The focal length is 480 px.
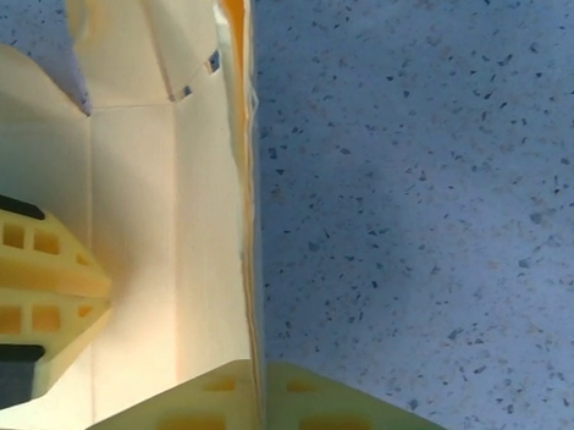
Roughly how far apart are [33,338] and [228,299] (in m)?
0.074

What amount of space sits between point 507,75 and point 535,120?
20 mm

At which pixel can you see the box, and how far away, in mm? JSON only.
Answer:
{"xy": [138, 275], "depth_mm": 197}

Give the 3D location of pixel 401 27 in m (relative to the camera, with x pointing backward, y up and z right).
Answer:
(-0.184, 0.071, 0.043)

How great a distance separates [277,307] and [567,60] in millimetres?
141

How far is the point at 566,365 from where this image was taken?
18.3cm

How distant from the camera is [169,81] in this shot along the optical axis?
0.623 ft

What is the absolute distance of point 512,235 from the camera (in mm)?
183

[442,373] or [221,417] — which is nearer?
[221,417]

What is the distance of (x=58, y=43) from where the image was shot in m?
0.198

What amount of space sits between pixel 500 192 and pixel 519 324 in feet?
0.163

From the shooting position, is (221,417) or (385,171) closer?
(221,417)

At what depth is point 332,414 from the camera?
0.235ft

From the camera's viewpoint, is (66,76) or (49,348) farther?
(66,76)

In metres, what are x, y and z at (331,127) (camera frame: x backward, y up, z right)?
(-0.188, 0.034, 0.017)

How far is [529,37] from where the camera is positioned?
17.9cm

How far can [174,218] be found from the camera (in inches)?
7.68

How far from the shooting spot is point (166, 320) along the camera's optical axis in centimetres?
19.8
